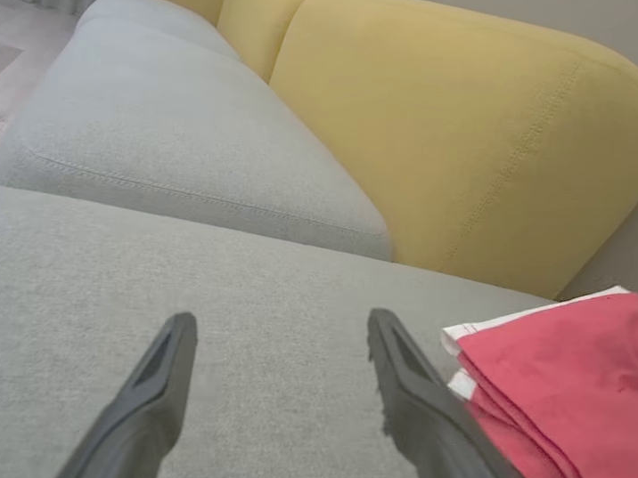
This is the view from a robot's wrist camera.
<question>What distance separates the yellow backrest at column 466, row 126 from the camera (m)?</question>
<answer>0.69 m.</answer>
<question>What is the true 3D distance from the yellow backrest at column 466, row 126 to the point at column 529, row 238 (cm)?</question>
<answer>19 cm.</answer>
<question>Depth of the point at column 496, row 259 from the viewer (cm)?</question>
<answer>69 cm.</answer>
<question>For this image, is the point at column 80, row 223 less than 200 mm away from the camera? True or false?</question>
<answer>False.</answer>
